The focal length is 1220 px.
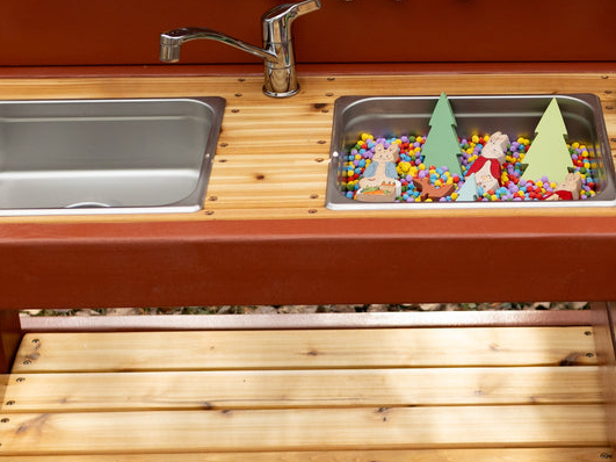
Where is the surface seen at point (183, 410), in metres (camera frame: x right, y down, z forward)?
(-0.34, 0.50, 3.60)

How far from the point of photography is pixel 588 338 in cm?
372

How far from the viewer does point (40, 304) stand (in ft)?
9.45

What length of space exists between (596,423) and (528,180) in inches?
31.5

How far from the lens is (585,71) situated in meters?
3.32

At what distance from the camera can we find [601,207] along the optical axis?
2.77 metres

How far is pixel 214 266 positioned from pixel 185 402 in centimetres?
91

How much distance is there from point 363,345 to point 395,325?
12 cm

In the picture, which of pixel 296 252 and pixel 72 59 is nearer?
pixel 296 252

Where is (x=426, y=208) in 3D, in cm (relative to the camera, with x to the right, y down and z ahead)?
(27, -5, 284)

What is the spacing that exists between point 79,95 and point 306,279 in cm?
95

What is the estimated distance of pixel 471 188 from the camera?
3.00m

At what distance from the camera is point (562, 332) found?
3.75 m

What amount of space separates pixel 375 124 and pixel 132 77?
0.68 m

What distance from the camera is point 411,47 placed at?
11.1ft

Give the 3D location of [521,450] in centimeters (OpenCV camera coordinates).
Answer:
(57, 59, 329)

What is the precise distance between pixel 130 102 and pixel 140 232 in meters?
0.63

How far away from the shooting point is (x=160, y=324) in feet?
13.0

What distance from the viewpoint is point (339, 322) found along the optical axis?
3878 mm
